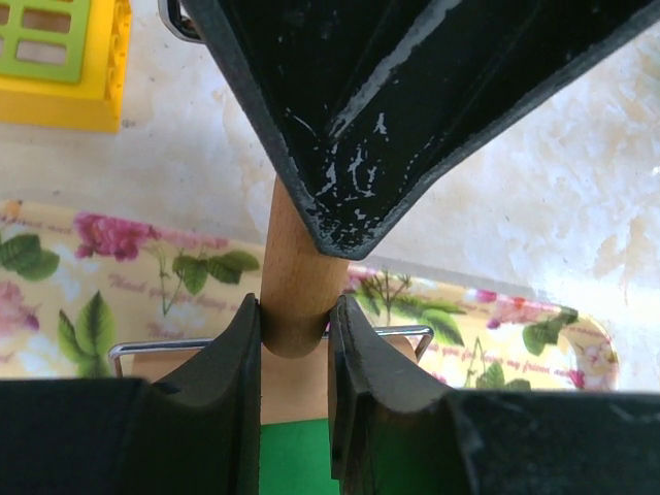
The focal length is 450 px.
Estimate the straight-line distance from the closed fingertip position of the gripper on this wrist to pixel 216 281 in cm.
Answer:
6.0

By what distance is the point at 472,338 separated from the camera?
0.220 meters

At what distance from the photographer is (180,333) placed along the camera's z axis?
18.4 centimetres

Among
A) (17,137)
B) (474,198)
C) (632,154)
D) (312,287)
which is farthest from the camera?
(632,154)

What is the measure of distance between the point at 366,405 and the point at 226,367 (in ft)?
0.094

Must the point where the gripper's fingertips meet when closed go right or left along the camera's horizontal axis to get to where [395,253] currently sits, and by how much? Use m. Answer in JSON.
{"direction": "right", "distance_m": 0.041}

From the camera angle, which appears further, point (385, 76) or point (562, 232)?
point (562, 232)

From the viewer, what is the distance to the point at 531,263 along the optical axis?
240 mm

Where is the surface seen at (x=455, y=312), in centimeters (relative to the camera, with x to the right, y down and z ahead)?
(6.0, 3.2, 21.9)

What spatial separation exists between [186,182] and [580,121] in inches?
8.99

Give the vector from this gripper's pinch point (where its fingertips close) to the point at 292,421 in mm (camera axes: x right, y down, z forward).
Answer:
(-4, 40, 2)

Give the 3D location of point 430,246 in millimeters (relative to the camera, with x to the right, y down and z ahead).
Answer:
(50, 0, 226)

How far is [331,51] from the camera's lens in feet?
0.210

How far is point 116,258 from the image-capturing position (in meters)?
0.183

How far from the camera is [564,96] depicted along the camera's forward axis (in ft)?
0.887

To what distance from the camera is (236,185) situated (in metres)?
0.207

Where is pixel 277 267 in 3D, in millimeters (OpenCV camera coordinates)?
(-14, 5, 117)

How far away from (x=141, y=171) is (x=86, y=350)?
80 millimetres

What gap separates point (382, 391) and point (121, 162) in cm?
16.8

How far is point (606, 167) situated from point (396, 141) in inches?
9.52

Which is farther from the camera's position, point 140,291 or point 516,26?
point 140,291

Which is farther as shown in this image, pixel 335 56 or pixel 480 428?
pixel 335 56

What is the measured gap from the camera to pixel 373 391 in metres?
0.078

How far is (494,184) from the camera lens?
9.61 inches

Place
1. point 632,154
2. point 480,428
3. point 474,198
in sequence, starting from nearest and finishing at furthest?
point 480,428, point 474,198, point 632,154

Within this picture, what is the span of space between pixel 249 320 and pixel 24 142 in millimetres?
146

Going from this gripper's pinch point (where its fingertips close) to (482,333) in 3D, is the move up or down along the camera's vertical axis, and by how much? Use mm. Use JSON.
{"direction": "down", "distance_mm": 23}
